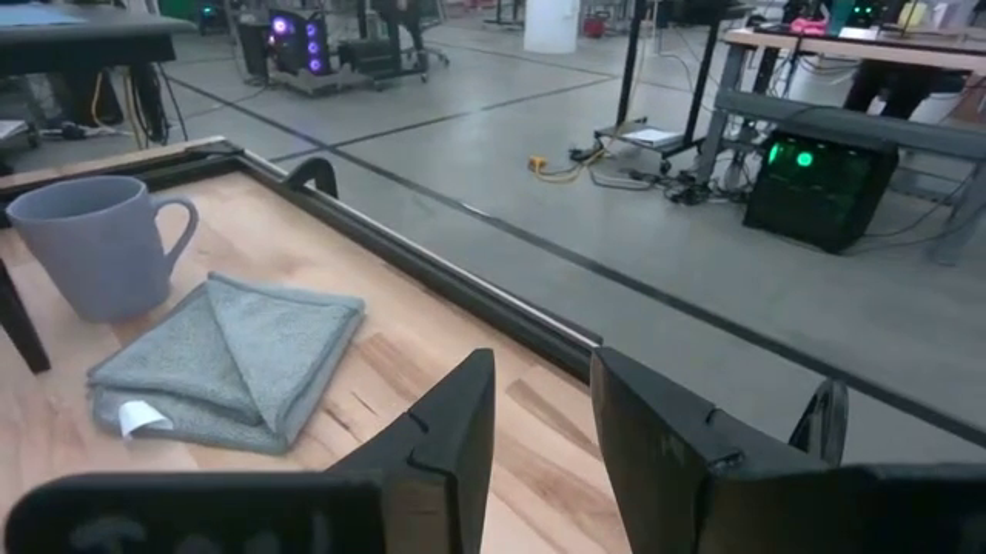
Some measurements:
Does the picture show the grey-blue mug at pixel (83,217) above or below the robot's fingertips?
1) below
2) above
2
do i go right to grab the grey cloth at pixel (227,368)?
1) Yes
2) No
2
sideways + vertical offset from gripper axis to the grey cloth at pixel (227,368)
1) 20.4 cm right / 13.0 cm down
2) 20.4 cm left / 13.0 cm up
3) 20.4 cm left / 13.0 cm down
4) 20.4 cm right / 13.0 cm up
3
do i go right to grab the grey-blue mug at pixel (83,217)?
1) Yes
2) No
2
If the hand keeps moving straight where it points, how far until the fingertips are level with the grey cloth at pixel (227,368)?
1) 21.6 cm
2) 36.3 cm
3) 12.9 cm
1
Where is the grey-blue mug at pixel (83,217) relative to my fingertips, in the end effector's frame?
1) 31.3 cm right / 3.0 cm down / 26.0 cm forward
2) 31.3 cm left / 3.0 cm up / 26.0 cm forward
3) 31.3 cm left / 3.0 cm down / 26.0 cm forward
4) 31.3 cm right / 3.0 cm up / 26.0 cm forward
3
